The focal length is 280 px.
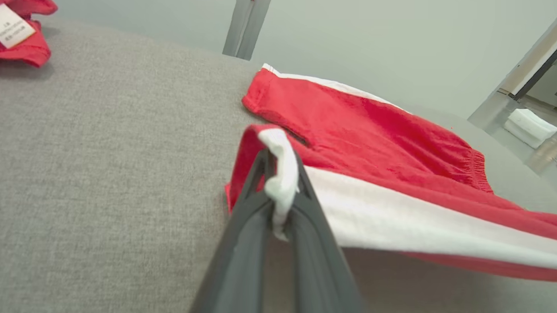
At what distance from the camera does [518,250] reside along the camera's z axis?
14.7cm

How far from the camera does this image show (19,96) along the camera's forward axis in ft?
0.641

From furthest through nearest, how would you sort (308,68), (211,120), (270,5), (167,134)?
(308,68)
(270,5)
(211,120)
(167,134)

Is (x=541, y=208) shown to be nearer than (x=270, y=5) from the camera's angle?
Yes

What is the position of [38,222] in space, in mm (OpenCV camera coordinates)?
(-131, 36, 145)

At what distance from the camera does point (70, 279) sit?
0.135 meters

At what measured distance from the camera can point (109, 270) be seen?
0.145 metres

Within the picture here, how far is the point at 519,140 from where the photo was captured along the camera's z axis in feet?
7.303

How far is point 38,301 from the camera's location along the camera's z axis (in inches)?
4.90

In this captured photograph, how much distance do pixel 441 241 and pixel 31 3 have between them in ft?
1.225

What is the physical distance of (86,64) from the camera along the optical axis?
0.831ft

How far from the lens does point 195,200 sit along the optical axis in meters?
0.192

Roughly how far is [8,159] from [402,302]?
279mm

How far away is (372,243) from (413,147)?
25.4 centimetres

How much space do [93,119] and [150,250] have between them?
0.119 metres

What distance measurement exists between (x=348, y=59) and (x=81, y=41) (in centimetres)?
68.7

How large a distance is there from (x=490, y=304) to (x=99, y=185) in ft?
1.049

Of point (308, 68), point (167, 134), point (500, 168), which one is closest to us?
point (167, 134)

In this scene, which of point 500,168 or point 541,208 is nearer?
point 541,208

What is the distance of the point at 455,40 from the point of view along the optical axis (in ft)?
2.804

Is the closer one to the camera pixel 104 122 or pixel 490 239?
pixel 490 239

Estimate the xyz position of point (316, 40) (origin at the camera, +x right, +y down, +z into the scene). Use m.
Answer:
(0.103, -0.314, 0.737)

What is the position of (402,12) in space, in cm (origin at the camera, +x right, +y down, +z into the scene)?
(34.1, -39.5, 74.8)
